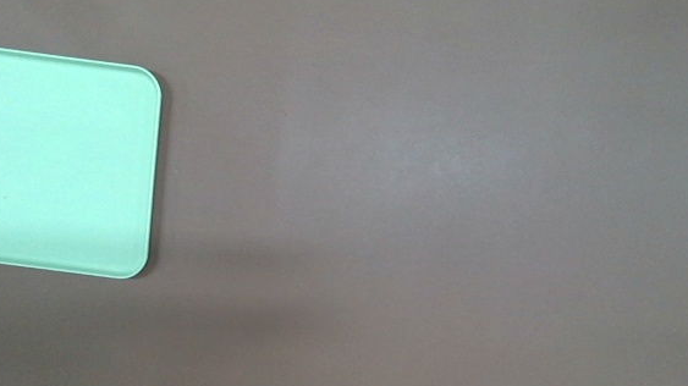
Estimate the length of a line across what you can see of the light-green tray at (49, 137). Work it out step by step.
Real span ≈ 26.8 cm
Edges: (30, 267), (56, 56)
Span in pixels = sqrt((56 - 30)^2 + (267 - 56)^2) = 213 px
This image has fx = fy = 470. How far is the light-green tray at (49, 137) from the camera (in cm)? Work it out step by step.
Depth = focal length * real span / span in pixels = 470 * 26.8 / 213 = 59.1 cm
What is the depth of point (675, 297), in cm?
60.9
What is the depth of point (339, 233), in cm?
60.4
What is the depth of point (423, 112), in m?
0.586
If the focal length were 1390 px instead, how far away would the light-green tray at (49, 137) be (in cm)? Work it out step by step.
Depth = focal length * real span / span in pixels = 1390 * 26.8 / 213 = 174.9 cm
